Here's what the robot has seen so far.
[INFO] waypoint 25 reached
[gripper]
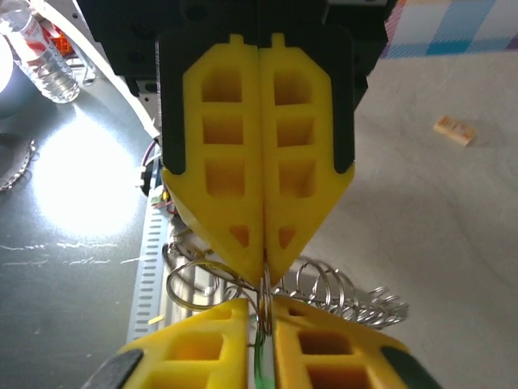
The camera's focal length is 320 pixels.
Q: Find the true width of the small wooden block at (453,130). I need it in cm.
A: About 3.6 centimetres across.
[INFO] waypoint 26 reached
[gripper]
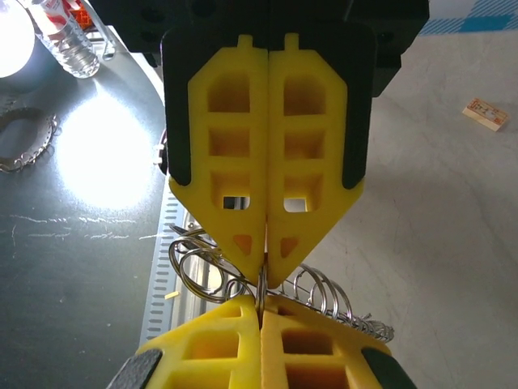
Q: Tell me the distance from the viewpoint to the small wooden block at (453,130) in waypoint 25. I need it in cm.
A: Roughly 54.2 centimetres from the viewpoint.
